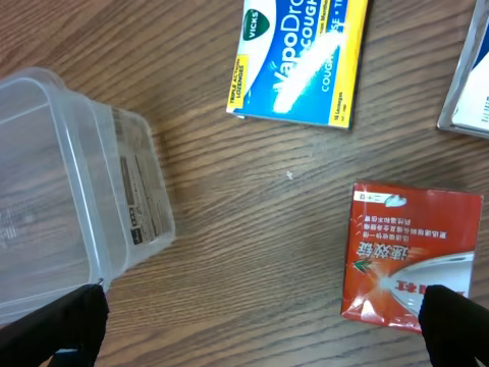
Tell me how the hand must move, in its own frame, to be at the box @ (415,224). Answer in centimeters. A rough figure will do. 9 centimeters right, then 3 centimeters down, then 10 centimeters forward
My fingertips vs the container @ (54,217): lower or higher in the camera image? Lower
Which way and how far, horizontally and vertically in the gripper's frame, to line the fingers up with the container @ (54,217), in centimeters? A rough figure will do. 19 centimeters left, then 8 centimeters down
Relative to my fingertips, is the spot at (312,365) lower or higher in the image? Lower
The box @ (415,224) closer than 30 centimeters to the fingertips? Yes
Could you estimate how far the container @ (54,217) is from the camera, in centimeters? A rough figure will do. 30 centimeters
